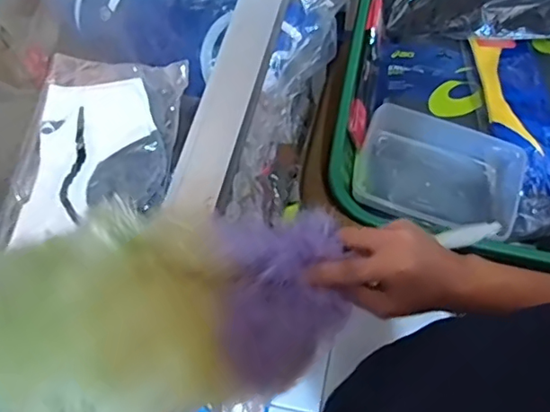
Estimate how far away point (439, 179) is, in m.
0.757
